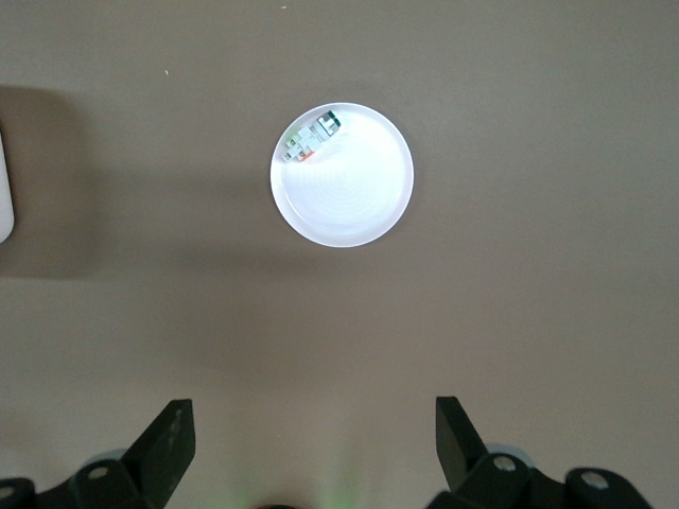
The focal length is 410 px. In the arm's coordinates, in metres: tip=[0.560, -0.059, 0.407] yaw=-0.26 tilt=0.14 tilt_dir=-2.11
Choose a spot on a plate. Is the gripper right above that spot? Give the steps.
Plate: at (343, 196)
Where the gripper would land: (342, 225)
Error right in the image ~ 0.001 m
Error up in the image ~ 0.038 m
Image right, in the arm's axes = (cos(yaw), sin(yaw)) = (cos(-0.26), sin(-0.26)) = (0.966, -0.257)
Image up, in the arm's axes = (-sin(yaw), cos(yaw)) = (0.257, 0.966)
Move = error right * image right + error up * image up = 0.001 * (0.966, -0.257) + 0.038 * (0.257, 0.966) = (0.011, 0.036) m
Goal = tip + move = (0.560, -0.059) + (0.011, 0.036) = (0.571, -0.023) m
Length of the move = sqrt(0.011**2 + 0.036**2) = 0.038 m
Lined up (within 0.02 m)? 0.038 >= 0.02, so no
